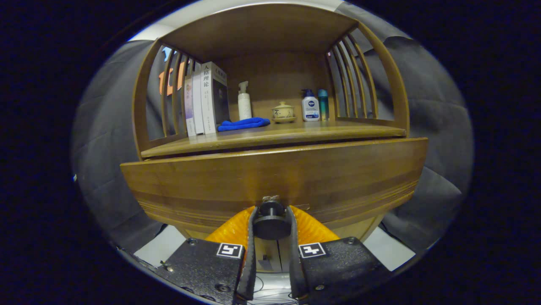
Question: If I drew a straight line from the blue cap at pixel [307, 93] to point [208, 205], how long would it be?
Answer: 19.3 in

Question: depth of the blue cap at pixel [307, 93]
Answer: 17.4 in

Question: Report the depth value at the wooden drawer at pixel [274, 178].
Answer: 5.7 in

